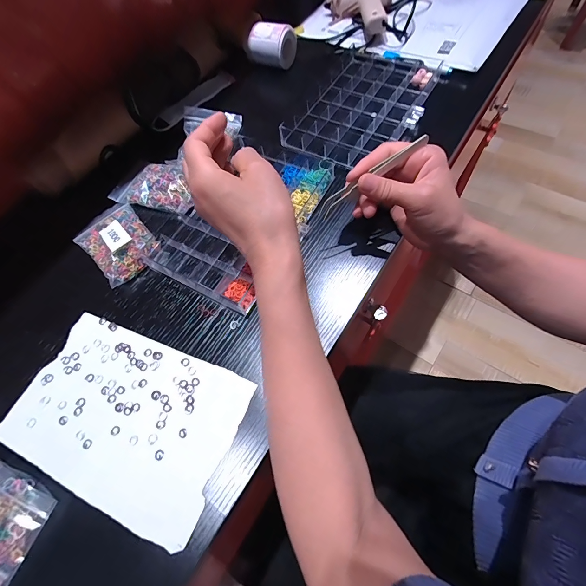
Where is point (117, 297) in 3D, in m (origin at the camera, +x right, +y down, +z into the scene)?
(-0.199, 0.006, 0.358)

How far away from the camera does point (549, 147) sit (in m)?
1.223

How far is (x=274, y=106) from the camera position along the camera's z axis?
54.0 cm

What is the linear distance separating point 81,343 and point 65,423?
0.258 feet

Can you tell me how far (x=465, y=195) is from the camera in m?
1.201

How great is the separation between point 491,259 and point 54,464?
18.06 inches

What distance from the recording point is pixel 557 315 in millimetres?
341

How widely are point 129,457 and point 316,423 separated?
17.6cm

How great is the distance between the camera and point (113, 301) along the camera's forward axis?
14.00 inches

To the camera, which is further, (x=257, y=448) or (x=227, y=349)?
(x=227, y=349)

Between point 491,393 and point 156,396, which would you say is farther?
point 491,393

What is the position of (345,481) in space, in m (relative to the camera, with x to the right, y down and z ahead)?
(0.036, 0.128, 0.215)

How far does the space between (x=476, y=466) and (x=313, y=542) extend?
0.841 feet

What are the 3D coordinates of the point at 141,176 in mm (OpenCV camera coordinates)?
(-198, -153, 414)

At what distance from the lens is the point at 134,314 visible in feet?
1.132

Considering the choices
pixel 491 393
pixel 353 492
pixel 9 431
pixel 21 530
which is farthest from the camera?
pixel 491 393

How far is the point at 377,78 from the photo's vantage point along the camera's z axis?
1.512 feet

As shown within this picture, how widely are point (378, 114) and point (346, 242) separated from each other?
204 mm

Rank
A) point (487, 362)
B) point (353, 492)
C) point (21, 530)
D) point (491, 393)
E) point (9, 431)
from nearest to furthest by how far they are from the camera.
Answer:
point (353, 492) → point (21, 530) → point (9, 431) → point (491, 393) → point (487, 362)

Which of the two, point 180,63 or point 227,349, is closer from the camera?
point 227,349

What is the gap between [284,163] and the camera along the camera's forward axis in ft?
1.354

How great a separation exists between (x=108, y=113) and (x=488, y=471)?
65.0cm

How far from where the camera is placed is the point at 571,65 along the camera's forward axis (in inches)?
52.53
